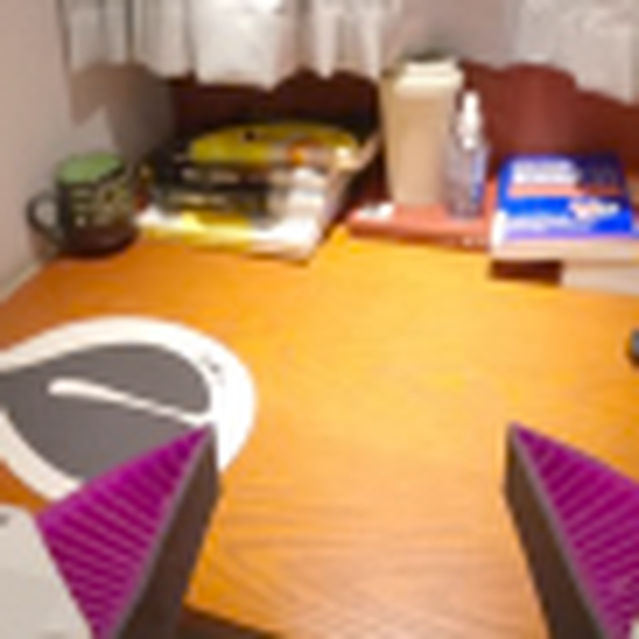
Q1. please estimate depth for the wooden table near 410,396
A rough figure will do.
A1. 480 mm

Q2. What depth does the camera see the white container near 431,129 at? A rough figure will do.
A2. 619 mm

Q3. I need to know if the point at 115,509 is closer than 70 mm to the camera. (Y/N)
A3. N

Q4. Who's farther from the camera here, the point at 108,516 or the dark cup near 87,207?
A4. The dark cup near 87,207

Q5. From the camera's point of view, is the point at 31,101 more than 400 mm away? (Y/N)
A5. Y

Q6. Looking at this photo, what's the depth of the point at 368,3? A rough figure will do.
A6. 511 mm

